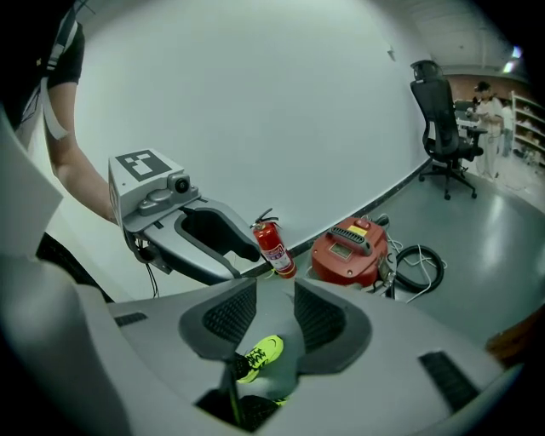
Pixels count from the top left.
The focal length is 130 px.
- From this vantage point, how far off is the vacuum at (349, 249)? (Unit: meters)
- 0.334 m.
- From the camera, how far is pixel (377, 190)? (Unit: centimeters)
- 87.3 cm.
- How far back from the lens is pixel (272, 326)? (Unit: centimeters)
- 56.8 cm.
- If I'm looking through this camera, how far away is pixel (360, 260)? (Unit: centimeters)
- 29.3 cm.
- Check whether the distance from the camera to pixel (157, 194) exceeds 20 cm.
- No.
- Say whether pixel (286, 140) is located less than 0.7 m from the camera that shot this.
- Yes.
